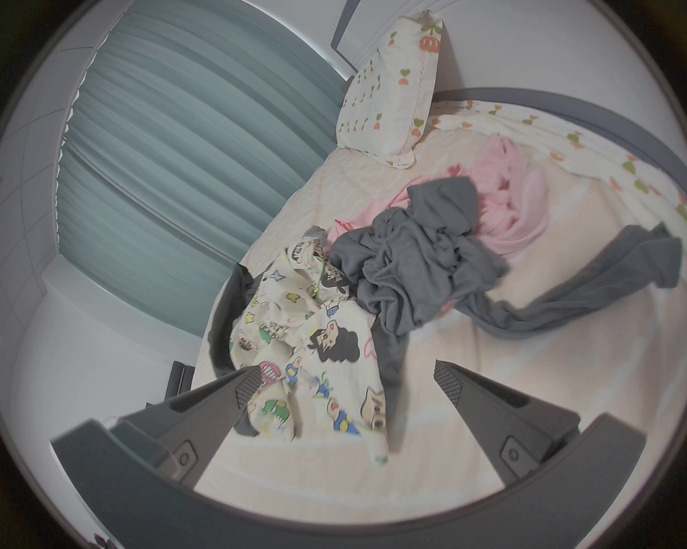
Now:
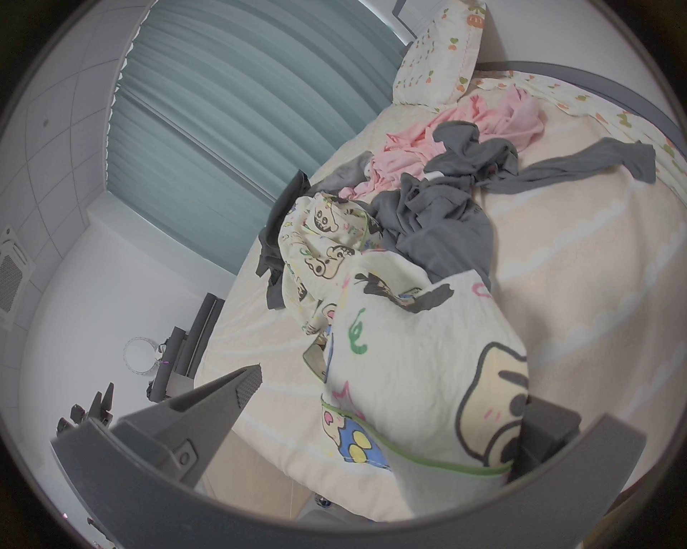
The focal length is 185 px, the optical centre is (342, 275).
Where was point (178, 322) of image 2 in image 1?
[149, 398]
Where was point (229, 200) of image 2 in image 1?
[181, 262]
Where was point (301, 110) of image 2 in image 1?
[243, 162]
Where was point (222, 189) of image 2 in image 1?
[172, 252]
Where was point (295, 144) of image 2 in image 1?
[242, 198]
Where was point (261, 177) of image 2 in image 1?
[210, 236]
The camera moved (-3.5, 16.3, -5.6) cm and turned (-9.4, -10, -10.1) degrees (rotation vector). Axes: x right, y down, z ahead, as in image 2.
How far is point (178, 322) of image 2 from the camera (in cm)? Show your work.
Match in image 1: (149, 398)
Lens distortion: too large to triangulate
Depth by eye ≈ 208.5 cm
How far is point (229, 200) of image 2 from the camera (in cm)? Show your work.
Match in image 1: (181, 262)
Lens distortion: too large to triangulate
Depth by eye ≈ 169.7 cm
